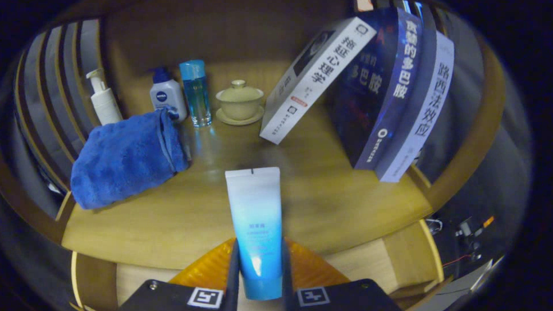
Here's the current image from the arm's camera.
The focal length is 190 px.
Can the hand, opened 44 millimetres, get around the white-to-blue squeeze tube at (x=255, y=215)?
Yes.
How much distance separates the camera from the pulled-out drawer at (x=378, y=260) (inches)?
It's roughly 9.6 inches from the lens.
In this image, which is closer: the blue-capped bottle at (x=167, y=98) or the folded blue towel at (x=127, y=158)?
It looks like the folded blue towel is nearer.
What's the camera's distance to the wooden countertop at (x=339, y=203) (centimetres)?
Looks like 20.7 centimetres.
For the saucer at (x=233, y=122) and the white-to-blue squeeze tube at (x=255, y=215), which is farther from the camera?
The saucer is farther.
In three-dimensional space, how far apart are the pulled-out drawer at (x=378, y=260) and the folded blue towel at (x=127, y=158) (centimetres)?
Estimated: 41.2 centimetres.
